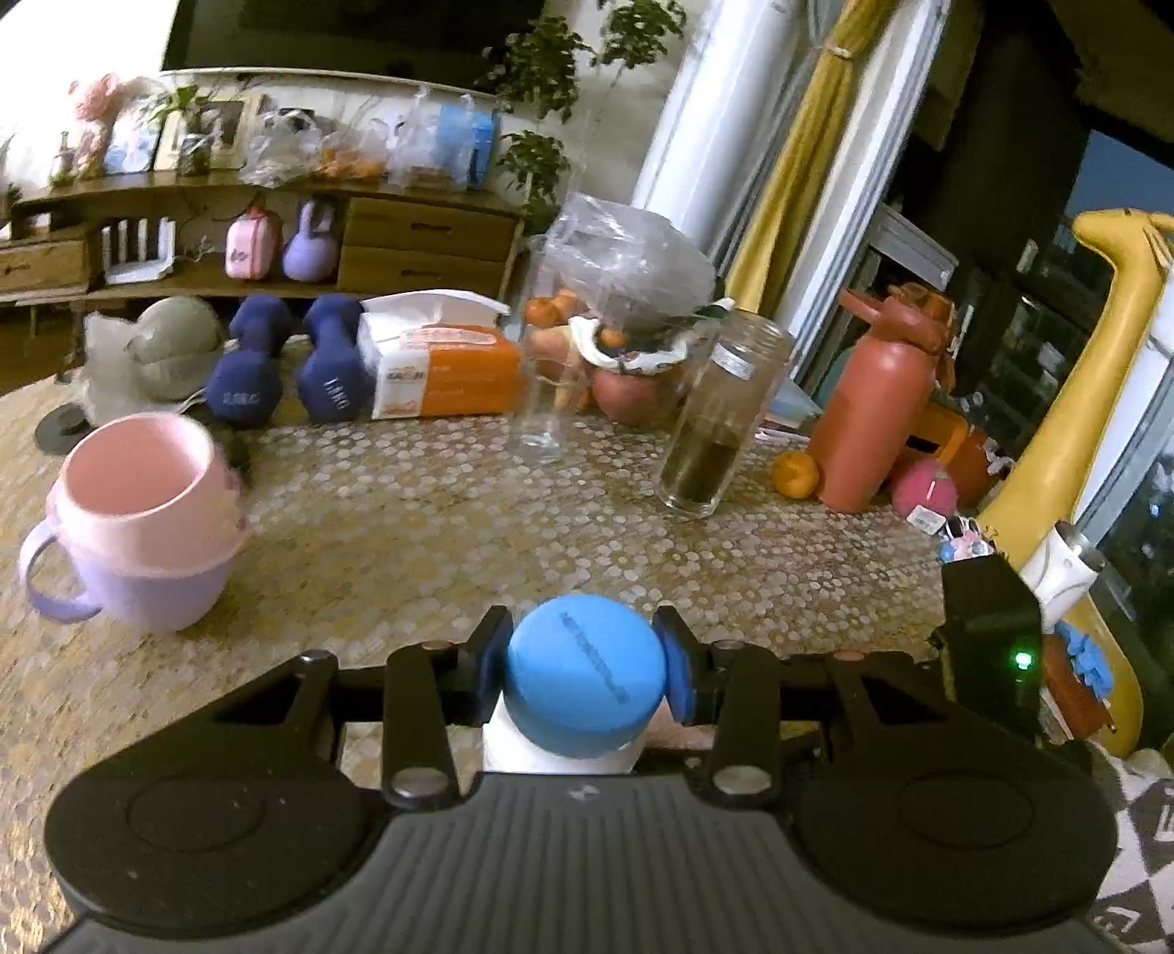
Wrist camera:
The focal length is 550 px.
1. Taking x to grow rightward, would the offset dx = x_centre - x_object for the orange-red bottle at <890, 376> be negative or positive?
negative
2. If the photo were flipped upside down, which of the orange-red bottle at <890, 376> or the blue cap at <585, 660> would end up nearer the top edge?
the blue cap
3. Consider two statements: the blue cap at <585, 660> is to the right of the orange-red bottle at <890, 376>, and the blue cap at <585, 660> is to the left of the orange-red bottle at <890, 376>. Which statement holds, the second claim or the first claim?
the second claim
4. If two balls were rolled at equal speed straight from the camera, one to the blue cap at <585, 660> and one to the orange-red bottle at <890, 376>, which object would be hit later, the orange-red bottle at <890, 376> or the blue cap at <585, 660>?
the orange-red bottle
